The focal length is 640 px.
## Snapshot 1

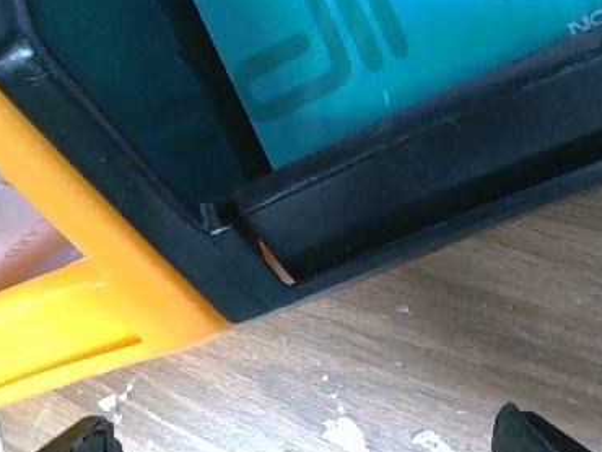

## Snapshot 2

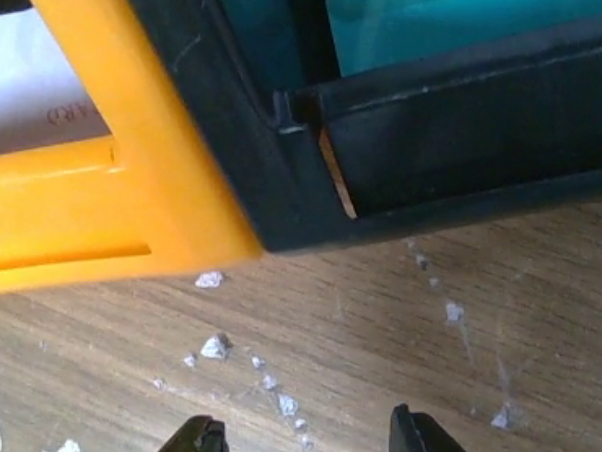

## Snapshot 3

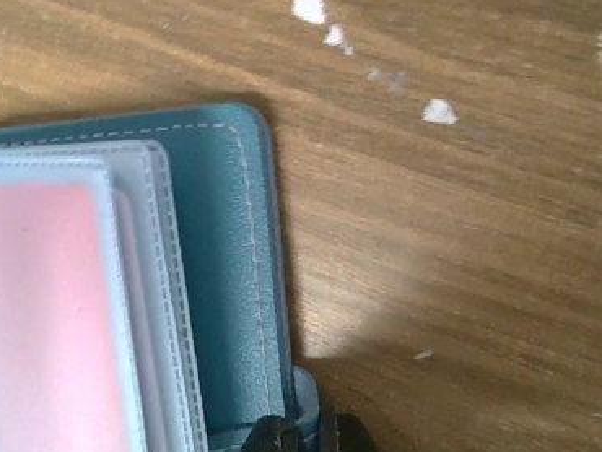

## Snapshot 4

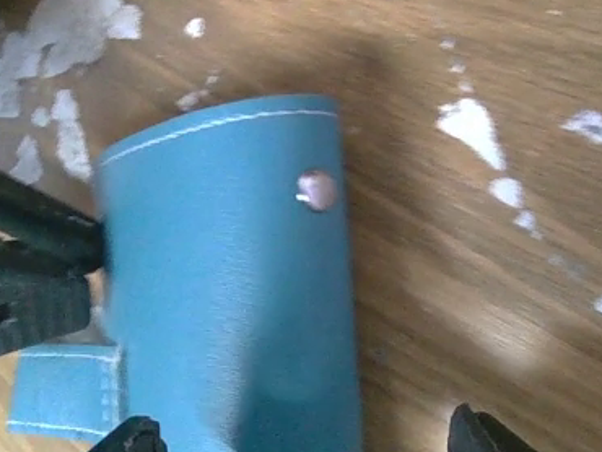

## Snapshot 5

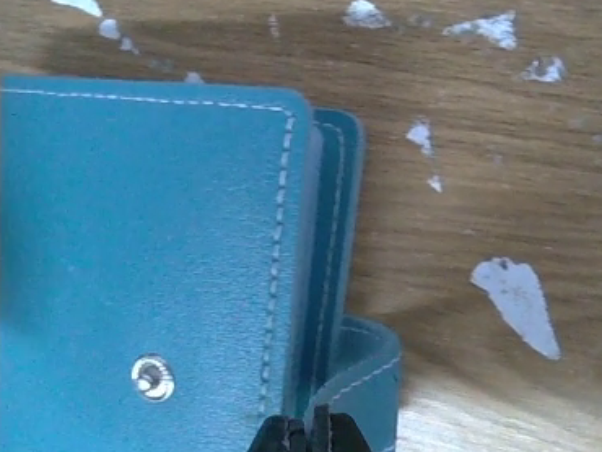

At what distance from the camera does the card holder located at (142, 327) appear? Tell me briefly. Around 11.4 cm.
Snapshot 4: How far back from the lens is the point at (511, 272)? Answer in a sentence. That's 10.2 cm.
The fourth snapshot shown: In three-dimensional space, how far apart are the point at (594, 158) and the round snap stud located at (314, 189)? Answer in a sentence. It comes to 4.2 cm.
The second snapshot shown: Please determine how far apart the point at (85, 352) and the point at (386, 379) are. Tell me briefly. Somewhere around 6.9 cm.
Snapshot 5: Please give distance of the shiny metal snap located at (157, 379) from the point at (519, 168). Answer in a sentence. My estimate is 7.7 cm.
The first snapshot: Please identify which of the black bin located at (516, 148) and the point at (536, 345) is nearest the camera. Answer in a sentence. The black bin located at (516, 148) is closer to the camera.
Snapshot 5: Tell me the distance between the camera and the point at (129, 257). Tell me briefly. Estimated at 11.4 cm.
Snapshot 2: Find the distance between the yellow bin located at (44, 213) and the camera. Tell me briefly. Somewhere near 10.0 cm.
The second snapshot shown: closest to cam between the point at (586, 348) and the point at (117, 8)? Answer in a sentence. It looks like the point at (117, 8) is nearer.
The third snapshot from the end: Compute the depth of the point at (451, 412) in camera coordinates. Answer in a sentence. The depth is 9.2 cm.
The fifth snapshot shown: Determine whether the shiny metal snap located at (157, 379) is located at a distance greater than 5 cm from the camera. Yes.
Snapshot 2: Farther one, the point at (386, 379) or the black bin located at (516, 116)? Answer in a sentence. The point at (386, 379) is the farther one.
